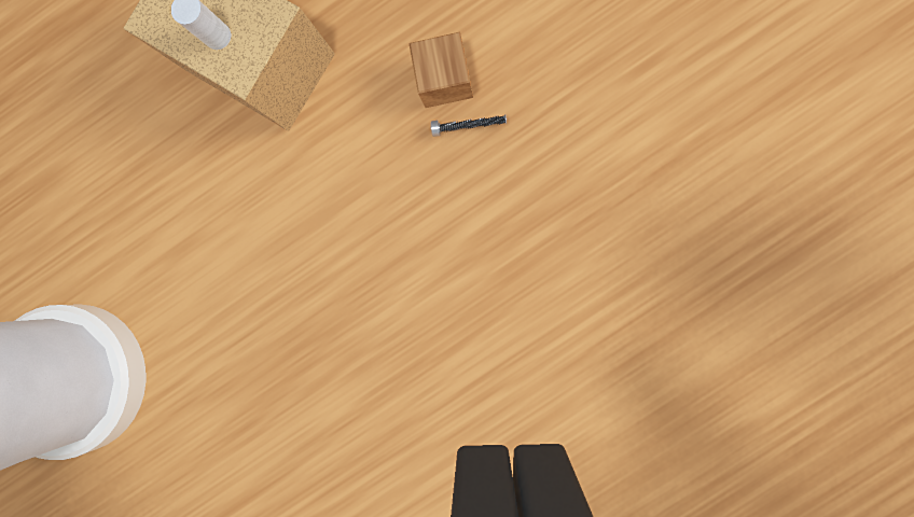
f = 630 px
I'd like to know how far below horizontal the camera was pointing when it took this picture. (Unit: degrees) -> 84°
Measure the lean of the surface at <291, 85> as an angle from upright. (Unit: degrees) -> 0°
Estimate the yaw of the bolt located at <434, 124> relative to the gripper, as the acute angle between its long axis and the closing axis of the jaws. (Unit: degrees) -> 5°
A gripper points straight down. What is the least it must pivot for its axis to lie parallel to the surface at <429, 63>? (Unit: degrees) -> 90°
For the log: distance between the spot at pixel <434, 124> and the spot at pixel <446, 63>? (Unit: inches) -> 1.4 inches
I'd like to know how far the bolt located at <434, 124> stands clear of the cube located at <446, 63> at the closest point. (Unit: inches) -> 0.4 inches
